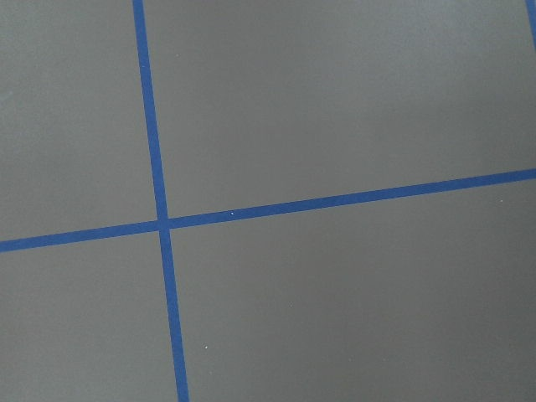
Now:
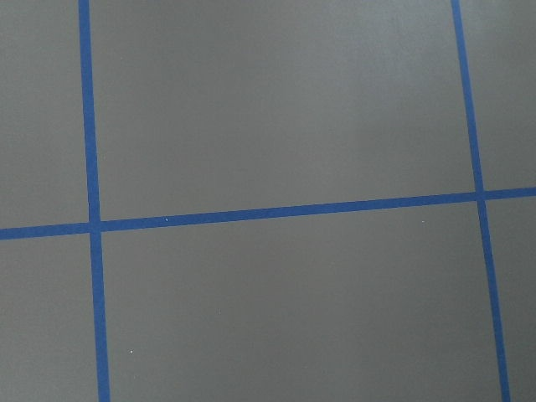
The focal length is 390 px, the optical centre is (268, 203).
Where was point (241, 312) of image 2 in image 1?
[313, 304]
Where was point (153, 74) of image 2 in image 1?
[209, 68]
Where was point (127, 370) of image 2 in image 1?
[203, 366]
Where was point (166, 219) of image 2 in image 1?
[231, 212]
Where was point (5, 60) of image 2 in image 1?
[68, 67]
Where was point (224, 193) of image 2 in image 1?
[287, 183]
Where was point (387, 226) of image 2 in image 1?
[462, 208]
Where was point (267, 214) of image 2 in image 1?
[333, 202]
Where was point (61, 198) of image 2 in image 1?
[129, 198]
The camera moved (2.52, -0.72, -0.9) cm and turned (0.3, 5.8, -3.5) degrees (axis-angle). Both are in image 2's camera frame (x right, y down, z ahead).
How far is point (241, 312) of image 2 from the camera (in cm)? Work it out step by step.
Same point in image 1: (313, 304)
Lens distortion: small
With the camera's turn undone = (313, 304) rotated by (-0.3, -5.8, 3.5) degrees = (267, 307)
Disparity in x = 267 - 241 = 26 px
Pixels from centre = 267 - 268 = -1 px
Depth = (focal length * move right - pixels from centre * move ahead) / disparity = (390 * 2.52 - (-1) * (-0.9)) / 26 = (982.8 - 0.9) / 26 = 981.9 / 26 = 37.8 cm
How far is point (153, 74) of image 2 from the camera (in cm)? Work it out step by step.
Same point in image 1: (209, 68)
Lens distortion: small
With the camera's turn undone = (209, 68) rotated by (-0.3, -5.8, 3.5) degrees = (177, 63)
Disparity in x = 177 - 153 = 24 px
Pixels from centre = 177 - 268 = -91 px
Depth = (focal length * move right - pixels from centre * move ahead) / disparity = (390 * 2.52 - (-91) * (-0.9)) / 24 = (982.8 - 81.9) / 24 = 900.9 / 24 = 37.5 cm
